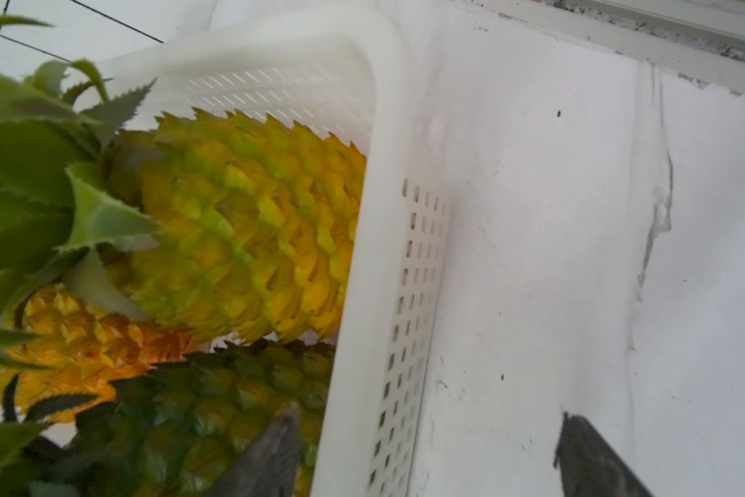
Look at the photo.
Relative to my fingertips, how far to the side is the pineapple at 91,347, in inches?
5.1 in to the left

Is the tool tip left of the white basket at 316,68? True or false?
false

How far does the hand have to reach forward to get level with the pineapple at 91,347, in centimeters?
roughly 4.9 cm

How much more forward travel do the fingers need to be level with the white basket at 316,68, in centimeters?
roughly 10.1 cm

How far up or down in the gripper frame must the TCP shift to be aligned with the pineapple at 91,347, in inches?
0.9 in down

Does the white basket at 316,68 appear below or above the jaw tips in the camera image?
above

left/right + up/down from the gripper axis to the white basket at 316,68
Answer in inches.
1.8 in to the left and 2.5 in up

